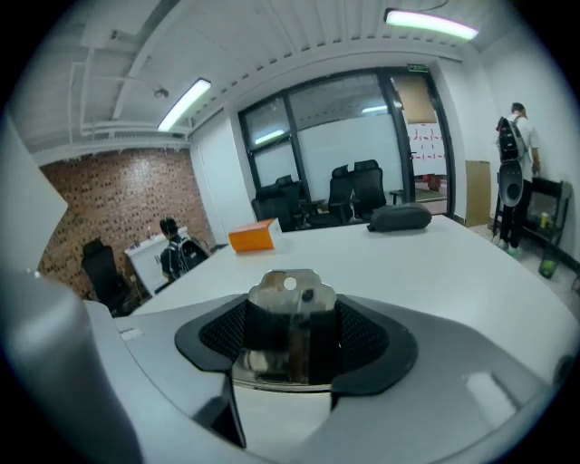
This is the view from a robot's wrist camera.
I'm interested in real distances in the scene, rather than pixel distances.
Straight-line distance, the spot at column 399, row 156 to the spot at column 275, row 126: 6.8 feet.
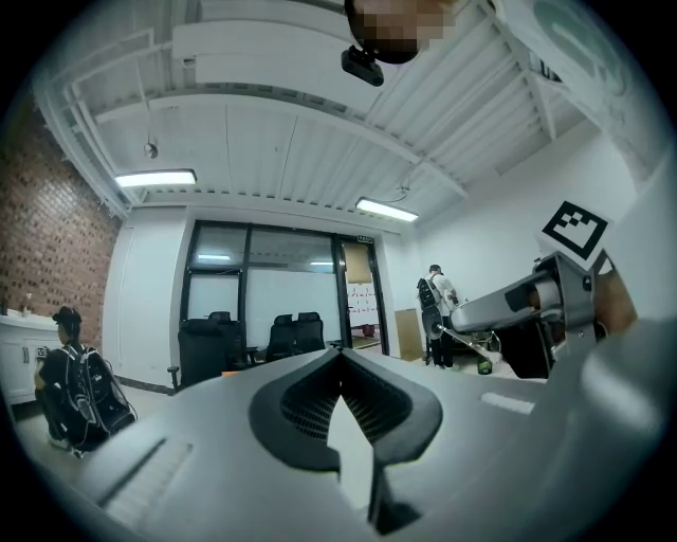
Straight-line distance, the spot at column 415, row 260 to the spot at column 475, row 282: 3.9 feet.
